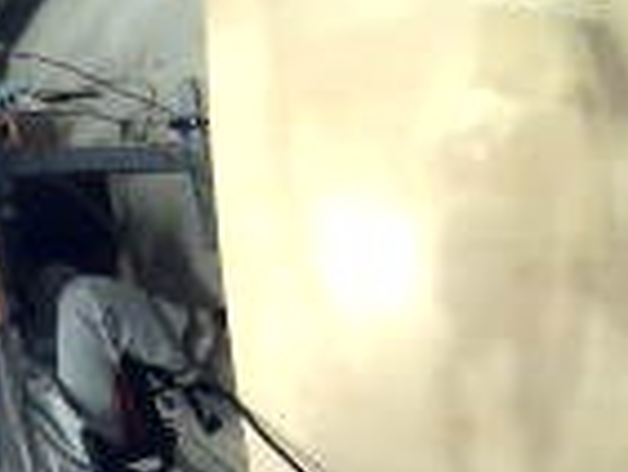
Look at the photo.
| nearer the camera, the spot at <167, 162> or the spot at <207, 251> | spot at <167, 162> |
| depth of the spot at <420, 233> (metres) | 0.18 |
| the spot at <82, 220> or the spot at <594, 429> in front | spot at <594, 429> |
